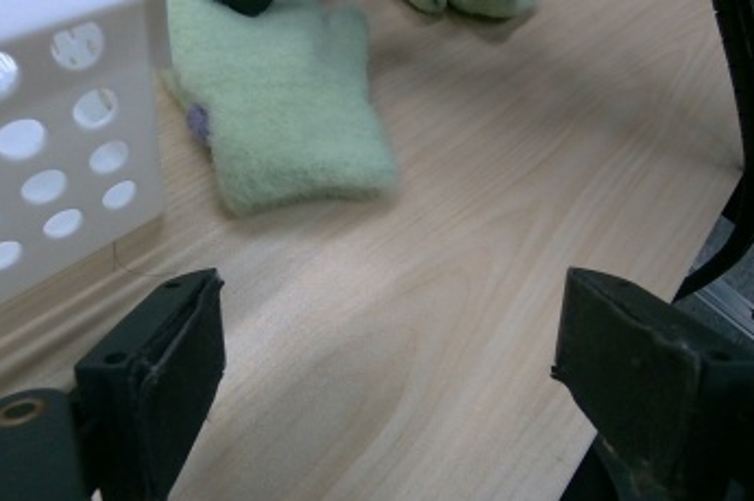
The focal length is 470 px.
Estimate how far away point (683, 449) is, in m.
0.06
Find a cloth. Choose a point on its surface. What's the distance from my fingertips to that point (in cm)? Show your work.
Where the fingertips would meet: pixel (395, 292), depth ≈ 11.4 cm
Cloth: pixel (286, 103), depth ≈ 15.7 cm
Forward = object depth − fingertip depth = 15.7 − 11.4 = 4.3 cm
Right of the fingertips ≈ -3.2 cm
Down from the fingertips ≈ -6.0 cm
Total distance = √(forward² + right² + down²) = √(4.3² + (-3.2)² + (-6.0)²) = 8.0 cm
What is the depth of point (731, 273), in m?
1.09
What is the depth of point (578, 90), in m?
0.24
